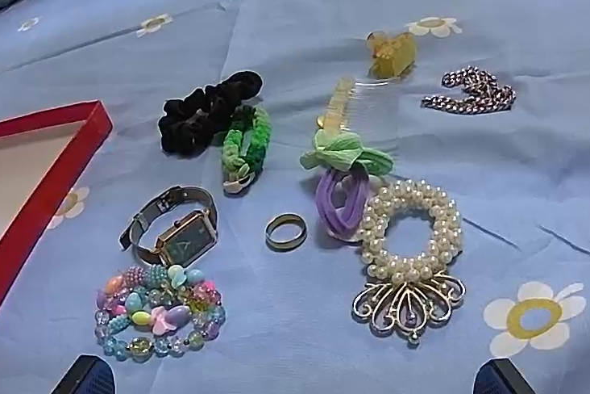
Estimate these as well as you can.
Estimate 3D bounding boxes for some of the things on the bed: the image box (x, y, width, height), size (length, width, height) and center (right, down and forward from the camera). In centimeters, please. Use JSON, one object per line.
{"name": "purple hair tie", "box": [315, 166, 54, 76], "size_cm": [4.5, 2.4, 1.6], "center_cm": [2.6, 0.1, 27.1]}

